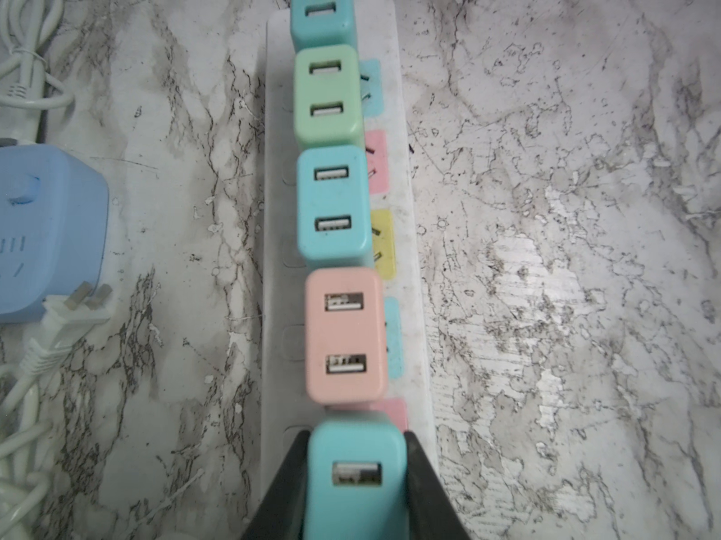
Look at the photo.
[request] Tell me the distance between the point at (171, 72) and the point at (480, 355). I need it in centimetres. Answer in a sentence.
[reply] The actual distance between the point at (171, 72) and the point at (480, 355) is close to 26.2 centimeters.
[request] How far off is the point at (171, 72) from whoever took this picture (centimetres)? Answer in a sentence.
[reply] The picture puts the point at (171, 72) at a depth of 20.6 centimeters.
[request] Next, the distance between the point at (41, 407) and the point at (115, 23). I need it in centimetres. Answer in a sentence.
[reply] A straight line from the point at (41, 407) to the point at (115, 23) would be 24.9 centimeters long.
